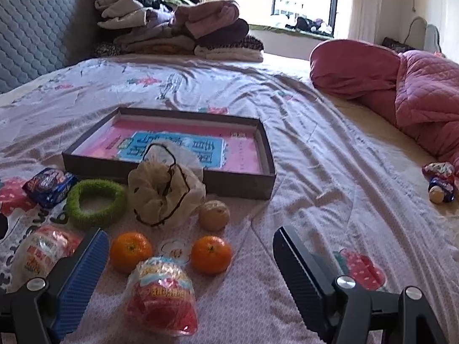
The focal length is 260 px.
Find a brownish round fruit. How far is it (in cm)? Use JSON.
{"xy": [214, 215], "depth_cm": 26.8}
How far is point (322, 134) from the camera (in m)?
0.527
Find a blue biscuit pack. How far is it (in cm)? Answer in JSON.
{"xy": [50, 185], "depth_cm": 28.9}
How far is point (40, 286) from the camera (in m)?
0.066
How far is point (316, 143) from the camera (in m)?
0.488
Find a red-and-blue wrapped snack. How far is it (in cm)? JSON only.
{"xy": [163, 295], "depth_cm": 16.1}
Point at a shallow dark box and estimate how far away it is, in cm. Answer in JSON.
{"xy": [238, 188], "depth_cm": 32.6}
